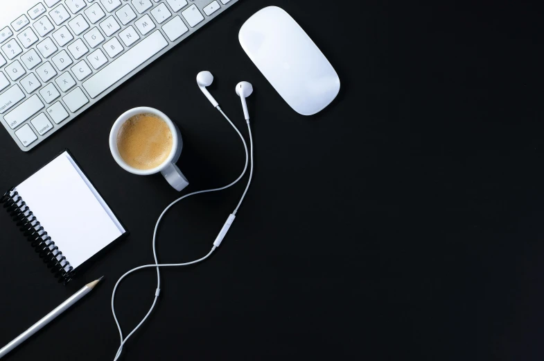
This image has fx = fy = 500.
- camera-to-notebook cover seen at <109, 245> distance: 0.481 meters
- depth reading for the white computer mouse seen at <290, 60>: 0.465 meters
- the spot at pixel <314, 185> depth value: 0.488 meters
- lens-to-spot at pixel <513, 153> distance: 0.488 meters
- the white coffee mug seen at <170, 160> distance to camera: 0.435 meters
